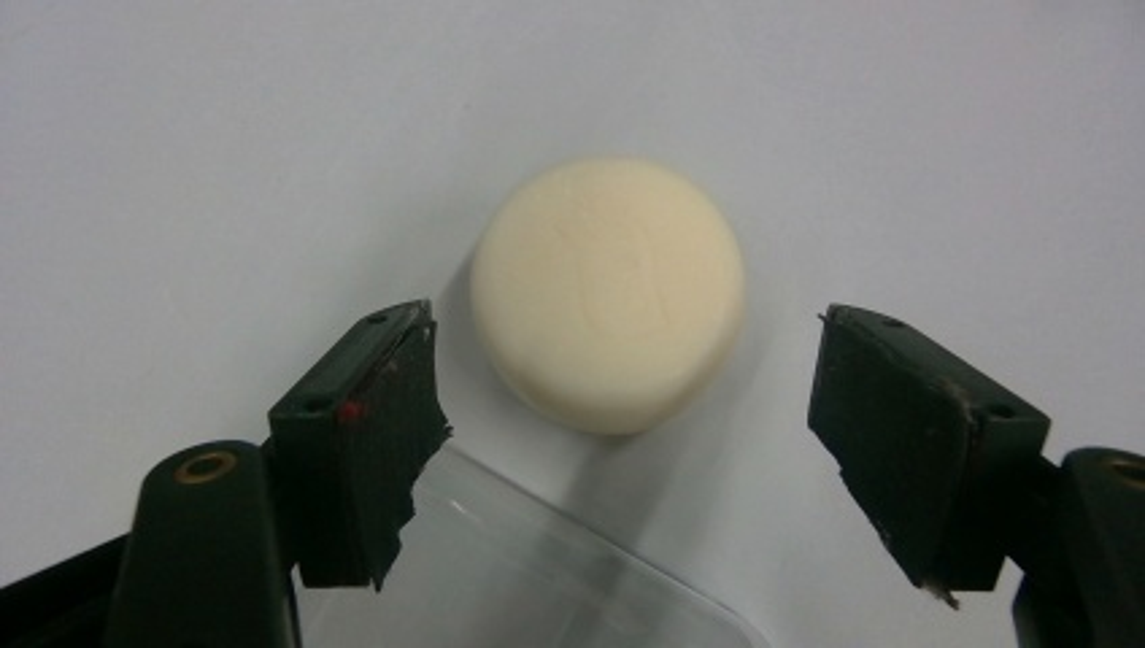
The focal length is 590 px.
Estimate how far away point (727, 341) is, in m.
0.132
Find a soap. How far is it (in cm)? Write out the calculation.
Position in the image: (608, 290)
Edge pixels: (511, 386), (703, 193)
Size in pixels = √((703 - 511)² + (386 - 193)²) = 272 px
Real size ≈ 6.4 cm
Distance from the camera = focal length · real size / size in pixels = 590 · 6.4 / 272 = 13.9 cm
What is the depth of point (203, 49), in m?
0.199
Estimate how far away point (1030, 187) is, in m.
0.174
